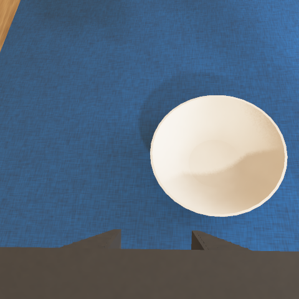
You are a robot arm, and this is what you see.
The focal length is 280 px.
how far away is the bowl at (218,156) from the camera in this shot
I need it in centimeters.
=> Around 41cm.
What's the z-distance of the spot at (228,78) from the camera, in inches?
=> That's 19in.
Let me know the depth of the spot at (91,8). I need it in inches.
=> About 24in from the camera.
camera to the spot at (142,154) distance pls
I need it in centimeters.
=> That's 44cm.
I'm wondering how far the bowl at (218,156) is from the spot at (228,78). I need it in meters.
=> 0.15m or so.
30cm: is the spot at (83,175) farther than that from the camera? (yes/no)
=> yes
